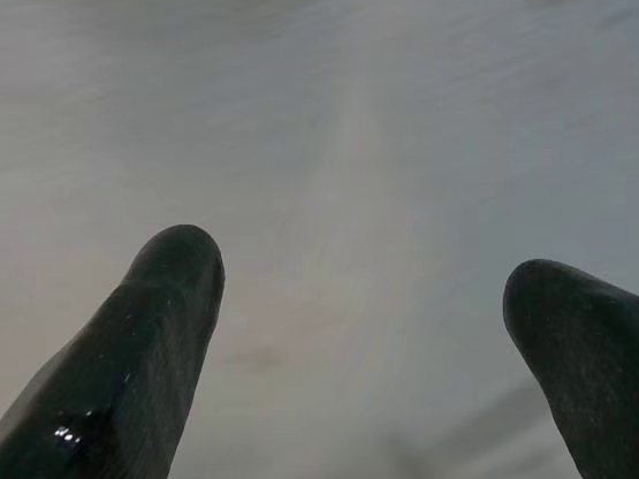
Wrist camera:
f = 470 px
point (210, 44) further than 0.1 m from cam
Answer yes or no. Yes
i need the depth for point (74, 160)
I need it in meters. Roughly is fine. It's 0.17 m away.
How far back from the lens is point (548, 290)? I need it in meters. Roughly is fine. 0.09 m, roughly.
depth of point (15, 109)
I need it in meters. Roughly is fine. The depth is 0.16 m.
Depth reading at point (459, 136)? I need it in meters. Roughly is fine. It's about 0.17 m away.
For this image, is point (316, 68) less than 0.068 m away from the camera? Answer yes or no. No
